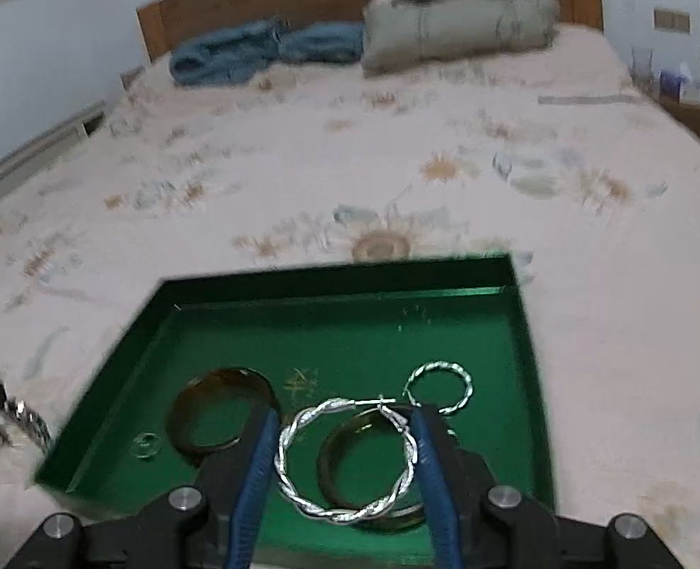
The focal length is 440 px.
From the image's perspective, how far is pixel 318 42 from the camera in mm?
1181

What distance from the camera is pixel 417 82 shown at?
3.120 ft

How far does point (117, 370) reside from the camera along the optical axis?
300mm

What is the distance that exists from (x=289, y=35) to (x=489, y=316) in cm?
125.4

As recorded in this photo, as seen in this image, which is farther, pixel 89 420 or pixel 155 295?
pixel 155 295

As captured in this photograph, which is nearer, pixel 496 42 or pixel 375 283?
pixel 375 283

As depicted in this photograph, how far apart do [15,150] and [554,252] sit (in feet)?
6.762

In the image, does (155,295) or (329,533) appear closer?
(329,533)

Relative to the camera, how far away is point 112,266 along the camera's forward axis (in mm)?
474

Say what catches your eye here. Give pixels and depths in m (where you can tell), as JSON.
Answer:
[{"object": "tray", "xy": [352, 334], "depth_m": 0.310}, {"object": "twisted silver hoop", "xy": [338, 514]}, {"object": "bracelet", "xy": [27, 423]}, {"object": "dark bangle", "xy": [327, 465]}]

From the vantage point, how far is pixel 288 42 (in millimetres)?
1193

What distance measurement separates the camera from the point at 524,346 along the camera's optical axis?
9.68 inches

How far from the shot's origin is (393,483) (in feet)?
0.683

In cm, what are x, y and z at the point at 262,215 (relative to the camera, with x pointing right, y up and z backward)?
(-10.2, 8.1, -49.8)

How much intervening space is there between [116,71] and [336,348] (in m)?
2.164

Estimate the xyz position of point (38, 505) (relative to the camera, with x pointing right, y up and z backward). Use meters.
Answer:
(-0.219, -0.153, -0.217)

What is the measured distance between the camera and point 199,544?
6.5 cm

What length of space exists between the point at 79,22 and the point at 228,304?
222.9 centimetres
